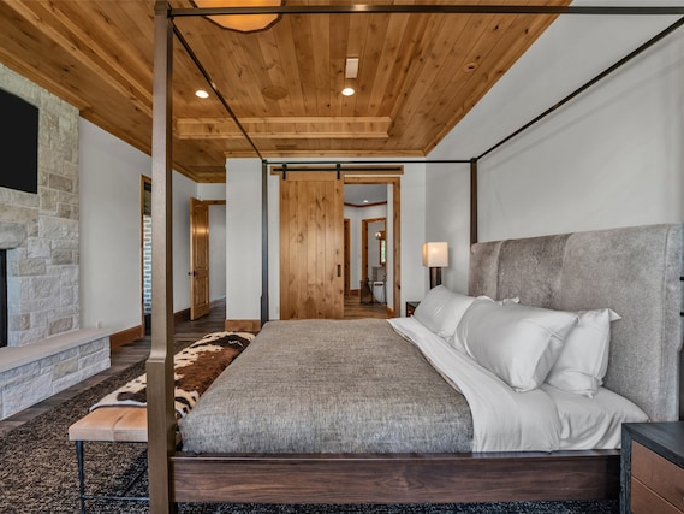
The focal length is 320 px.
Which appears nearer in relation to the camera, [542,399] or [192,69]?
[542,399]

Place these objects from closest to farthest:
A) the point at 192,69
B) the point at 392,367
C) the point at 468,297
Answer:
the point at 392,367
the point at 468,297
the point at 192,69

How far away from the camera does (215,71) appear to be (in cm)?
293

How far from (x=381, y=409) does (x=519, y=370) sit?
626mm

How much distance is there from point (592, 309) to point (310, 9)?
1.80m

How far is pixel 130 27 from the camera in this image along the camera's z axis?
7.62 ft

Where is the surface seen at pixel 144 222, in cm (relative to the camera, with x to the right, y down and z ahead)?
(-307, -54, 491)

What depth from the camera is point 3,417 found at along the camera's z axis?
221cm

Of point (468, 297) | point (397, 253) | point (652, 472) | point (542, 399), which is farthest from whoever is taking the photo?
point (397, 253)

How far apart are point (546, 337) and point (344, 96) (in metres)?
3.02

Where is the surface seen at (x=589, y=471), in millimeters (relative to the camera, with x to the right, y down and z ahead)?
(941, 817, 1276)

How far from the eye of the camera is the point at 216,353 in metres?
2.00

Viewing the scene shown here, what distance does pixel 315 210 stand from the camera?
15.9 feet

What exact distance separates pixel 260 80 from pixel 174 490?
321 cm

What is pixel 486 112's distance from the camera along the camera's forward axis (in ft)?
9.92

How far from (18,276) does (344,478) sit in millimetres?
3148

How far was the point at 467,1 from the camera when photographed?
217 cm

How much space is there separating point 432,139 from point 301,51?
226 cm

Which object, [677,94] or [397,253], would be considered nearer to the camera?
[677,94]

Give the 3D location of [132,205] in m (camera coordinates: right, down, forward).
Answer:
(-2.82, -0.69, 4.24)

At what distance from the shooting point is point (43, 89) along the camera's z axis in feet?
9.23

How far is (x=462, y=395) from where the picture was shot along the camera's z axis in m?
1.36

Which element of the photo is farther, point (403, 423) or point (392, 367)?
point (392, 367)
